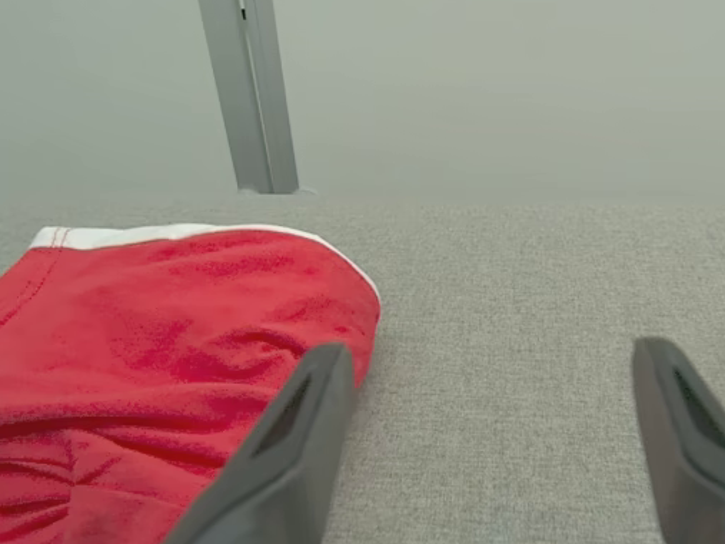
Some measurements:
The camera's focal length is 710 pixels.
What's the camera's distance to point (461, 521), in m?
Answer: 0.231
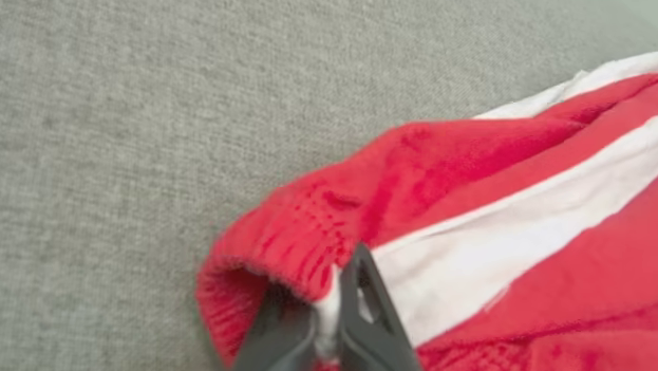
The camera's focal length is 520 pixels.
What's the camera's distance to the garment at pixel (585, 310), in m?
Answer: 0.141
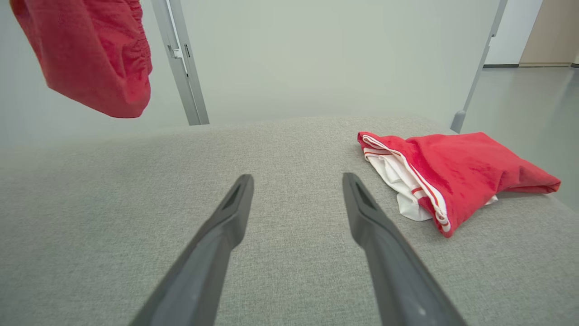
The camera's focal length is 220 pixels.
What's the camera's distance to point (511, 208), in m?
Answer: 0.246
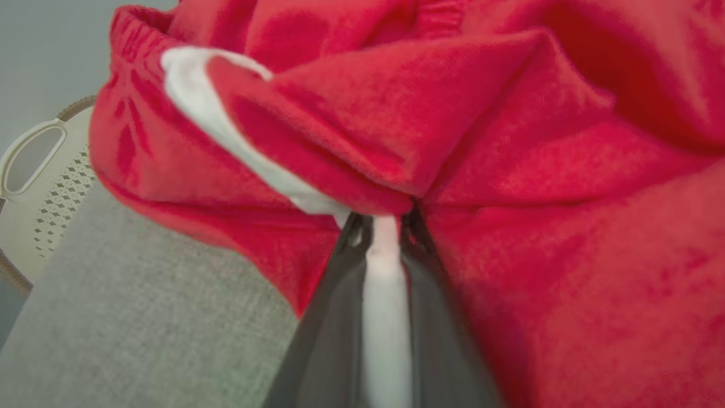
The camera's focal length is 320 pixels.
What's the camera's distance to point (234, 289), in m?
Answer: 0.089
